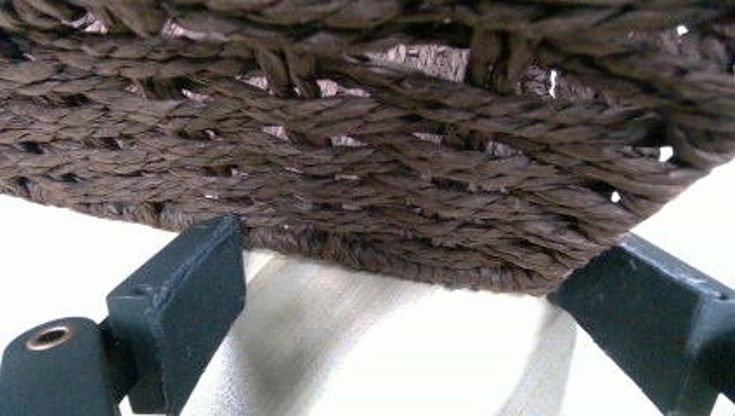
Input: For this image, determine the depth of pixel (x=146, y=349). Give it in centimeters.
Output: 5.6 cm
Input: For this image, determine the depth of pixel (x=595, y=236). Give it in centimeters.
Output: 6.2 cm
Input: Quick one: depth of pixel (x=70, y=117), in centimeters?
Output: 7.1 cm
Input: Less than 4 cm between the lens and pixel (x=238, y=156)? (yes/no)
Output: no
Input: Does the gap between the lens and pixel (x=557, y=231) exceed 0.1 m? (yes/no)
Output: no
